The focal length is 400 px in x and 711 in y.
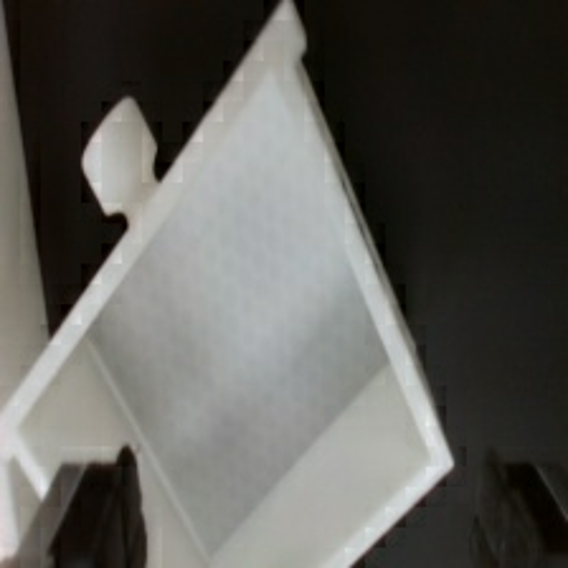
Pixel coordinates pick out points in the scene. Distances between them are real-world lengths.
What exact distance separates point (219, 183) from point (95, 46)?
4.9 cm

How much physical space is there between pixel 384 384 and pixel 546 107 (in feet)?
0.25

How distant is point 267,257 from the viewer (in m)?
0.15

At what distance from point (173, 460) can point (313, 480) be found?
2.28 inches

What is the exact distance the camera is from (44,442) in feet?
0.41

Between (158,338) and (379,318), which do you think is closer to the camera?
(379,318)

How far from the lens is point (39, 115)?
0.14 meters

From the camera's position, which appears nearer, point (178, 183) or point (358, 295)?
point (178, 183)

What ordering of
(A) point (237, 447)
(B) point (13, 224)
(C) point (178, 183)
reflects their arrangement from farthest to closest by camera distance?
(A) point (237, 447)
(B) point (13, 224)
(C) point (178, 183)

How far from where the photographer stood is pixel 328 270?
0.481 ft

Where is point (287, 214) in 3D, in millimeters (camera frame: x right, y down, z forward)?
(0, -13, 143)

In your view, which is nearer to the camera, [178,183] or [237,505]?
[178,183]

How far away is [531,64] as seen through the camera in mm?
133

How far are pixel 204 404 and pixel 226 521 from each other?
32 millimetres

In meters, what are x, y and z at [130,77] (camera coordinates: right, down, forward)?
(-0.054, -0.039, 0.138)

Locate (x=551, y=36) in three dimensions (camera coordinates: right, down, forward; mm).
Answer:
(86, -45, 131)

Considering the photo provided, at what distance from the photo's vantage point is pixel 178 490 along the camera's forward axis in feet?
0.55

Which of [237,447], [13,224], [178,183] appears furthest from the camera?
[237,447]

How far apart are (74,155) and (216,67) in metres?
0.06

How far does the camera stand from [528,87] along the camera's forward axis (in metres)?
0.13

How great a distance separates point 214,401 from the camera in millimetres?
159

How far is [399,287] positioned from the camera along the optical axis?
0.487 feet

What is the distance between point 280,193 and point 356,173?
0.089 feet
